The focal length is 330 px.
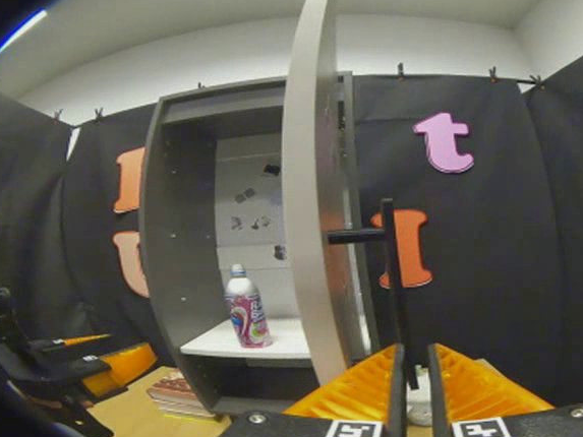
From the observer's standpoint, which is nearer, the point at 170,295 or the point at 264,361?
the point at 170,295

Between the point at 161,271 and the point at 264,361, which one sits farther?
the point at 264,361

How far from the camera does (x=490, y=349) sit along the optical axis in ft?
2.815

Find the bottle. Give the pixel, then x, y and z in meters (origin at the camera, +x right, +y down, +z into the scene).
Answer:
(246, 308), at (-0.096, 0.192, 0.606)

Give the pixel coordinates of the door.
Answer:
(312, 184)

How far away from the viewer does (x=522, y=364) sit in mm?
817

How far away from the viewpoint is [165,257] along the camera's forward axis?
65.6 centimetres

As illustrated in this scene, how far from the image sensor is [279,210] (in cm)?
88.7

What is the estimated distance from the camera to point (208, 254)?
85.1 centimetres

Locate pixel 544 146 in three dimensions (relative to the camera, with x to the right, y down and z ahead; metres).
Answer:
(0.897, -0.318, 0.885)

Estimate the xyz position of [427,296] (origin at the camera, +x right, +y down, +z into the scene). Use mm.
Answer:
(423, 288, 937)

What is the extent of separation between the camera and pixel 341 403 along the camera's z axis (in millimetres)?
85

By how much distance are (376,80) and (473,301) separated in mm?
963

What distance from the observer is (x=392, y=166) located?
1007mm

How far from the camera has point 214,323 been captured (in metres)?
0.811

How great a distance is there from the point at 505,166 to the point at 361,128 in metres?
0.525

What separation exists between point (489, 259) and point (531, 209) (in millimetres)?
254

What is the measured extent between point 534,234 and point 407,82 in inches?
30.74
